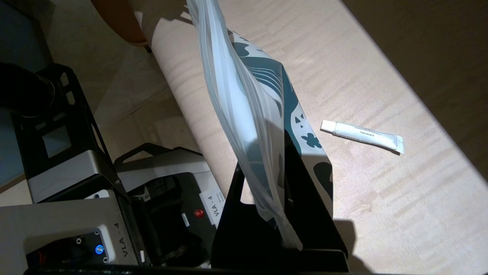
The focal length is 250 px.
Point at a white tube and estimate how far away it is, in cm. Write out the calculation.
Pixel: (362, 136)
Edges: (322, 122), (403, 145)
Apparent span = √((403 - 322)² + (145 - 122)²) = 84 px
Real span ≈ 7.5 cm
Depth = focal length × real span / apparent span = 250 × 7.5 / 84 = 22.3 cm
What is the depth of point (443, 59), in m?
0.238
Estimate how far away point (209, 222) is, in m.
0.752
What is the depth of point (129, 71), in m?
1.229
